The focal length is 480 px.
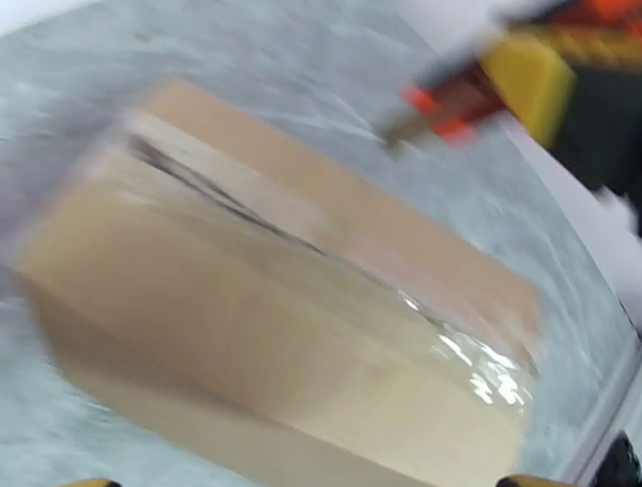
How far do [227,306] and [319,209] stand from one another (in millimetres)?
62

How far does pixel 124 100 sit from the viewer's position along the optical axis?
1.320ft

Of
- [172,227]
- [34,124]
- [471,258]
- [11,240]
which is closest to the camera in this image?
[172,227]

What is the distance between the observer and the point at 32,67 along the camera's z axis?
0.381 metres

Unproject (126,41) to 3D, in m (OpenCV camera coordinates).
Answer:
(-0.199, -0.212, 0.433)

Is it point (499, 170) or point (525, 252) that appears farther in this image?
point (499, 170)

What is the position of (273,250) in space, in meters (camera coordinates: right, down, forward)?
(-0.019, 0.003, 0.194)

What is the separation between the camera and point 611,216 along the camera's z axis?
0.571m

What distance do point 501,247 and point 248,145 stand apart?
14.35 inches

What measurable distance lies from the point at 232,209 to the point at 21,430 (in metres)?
0.230

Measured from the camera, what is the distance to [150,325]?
160 mm

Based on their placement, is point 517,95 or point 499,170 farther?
point 499,170

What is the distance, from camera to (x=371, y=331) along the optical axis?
0.195 meters

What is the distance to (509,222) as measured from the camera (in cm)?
51.7

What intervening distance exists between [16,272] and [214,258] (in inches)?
3.16

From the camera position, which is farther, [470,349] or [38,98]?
[38,98]

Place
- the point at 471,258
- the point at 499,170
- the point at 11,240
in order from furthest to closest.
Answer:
the point at 499,170 → the point at 11,240 → the point at 471,258

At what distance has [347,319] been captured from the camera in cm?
19.3

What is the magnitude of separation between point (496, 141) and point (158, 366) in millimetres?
532

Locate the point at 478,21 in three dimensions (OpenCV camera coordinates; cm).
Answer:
(23.0, -32.7, 61.5)

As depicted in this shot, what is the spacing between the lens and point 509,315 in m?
0.226

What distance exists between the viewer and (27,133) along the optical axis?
0.353 meters
